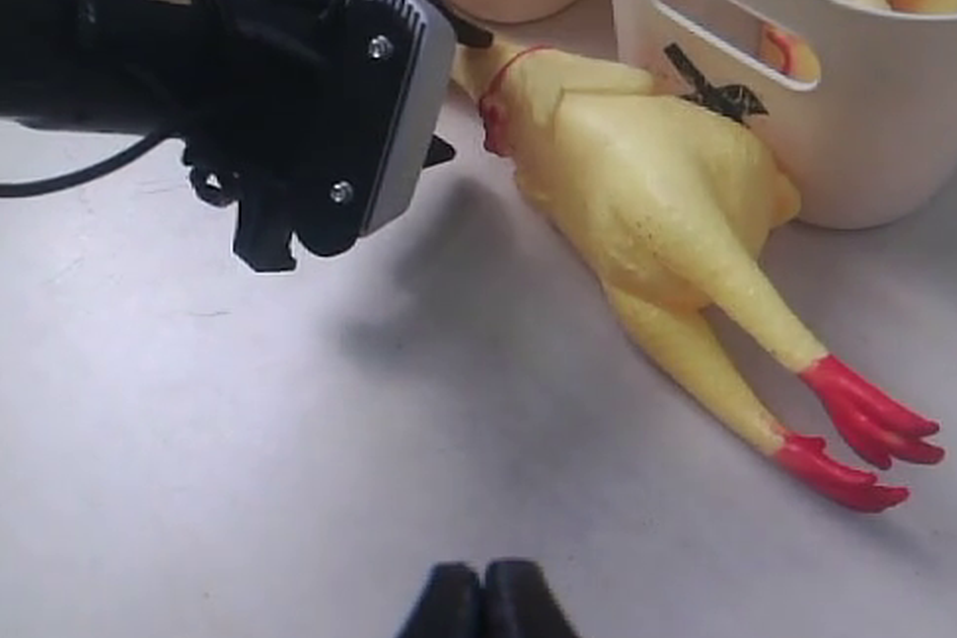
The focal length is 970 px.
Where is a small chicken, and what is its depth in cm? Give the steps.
Location: (667, 196)
Opposite edges: (551, 48), (898, 503)
Apparent span = sqrt((898 - 551)^2 + (503 - 48)^2) = 572 px
Physical span ≈ 21.7 cm
Distance from the camera = focal length * physical span / apparent span = 970 * 21.7 / 572 = 36.8 cm
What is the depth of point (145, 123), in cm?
29.8
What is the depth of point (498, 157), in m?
0.467
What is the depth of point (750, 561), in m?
0.376
